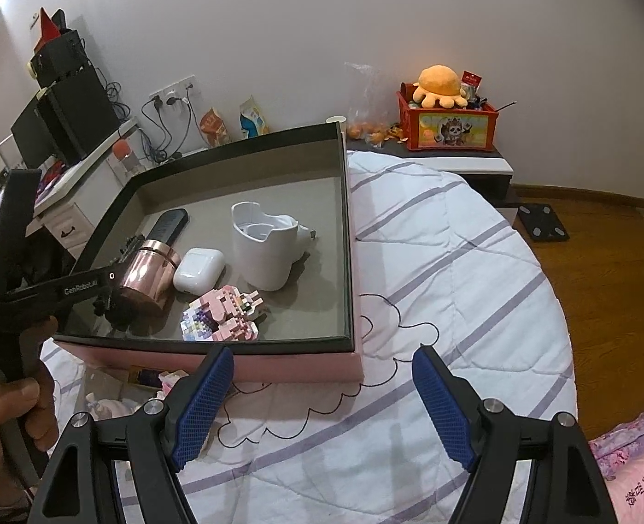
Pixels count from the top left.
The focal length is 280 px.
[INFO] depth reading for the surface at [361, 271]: 21.5 cm
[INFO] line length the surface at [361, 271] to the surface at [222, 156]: 21.0 cm
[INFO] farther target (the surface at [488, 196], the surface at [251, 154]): The surface at [488, 196]
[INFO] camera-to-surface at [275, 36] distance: 78.0 cm
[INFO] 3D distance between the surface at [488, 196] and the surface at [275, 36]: 95.0 cm
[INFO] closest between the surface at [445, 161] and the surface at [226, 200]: The surface at [226, 200]
